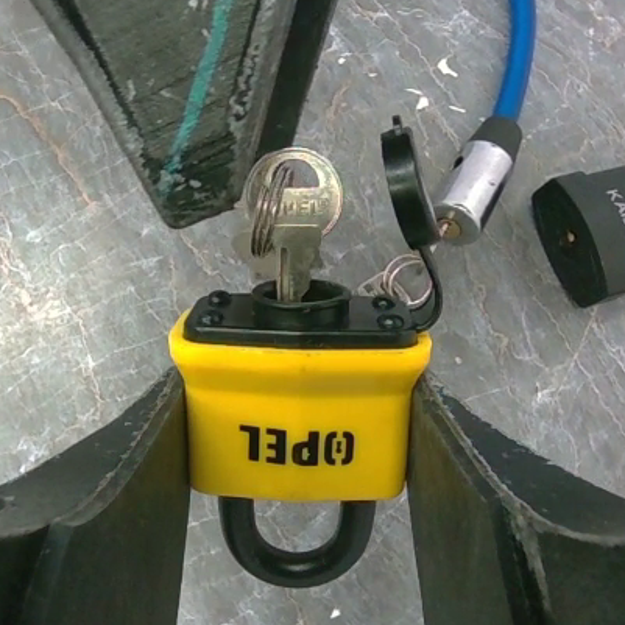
1. Someone says the black padlock near 611,247 is farther from the camera than the yellow padlock near 300,374. Are they right?
yes
2. Suppose a person claims the yellow padlock near 300,374 is closer to the lens than the black padlock near 611,247. Is that person wrong or right?
right
3. In a top-to-bottom list of what's in the photo, would the black padlock near 611,247 be placed after the yellow padlock near 300,374?
no
4. Would a robot that believes the black padlock near 611,247 is further left than the yellow padlock near 300,374 in this view be mistaken?
yes
5. To stop the yellow padlock near 300,374 from being pushed sideways into the black padlock near 611,247, which side of the yellow padlock near 300,374 should a stopper go on, right or left, as the camera sees it?
right
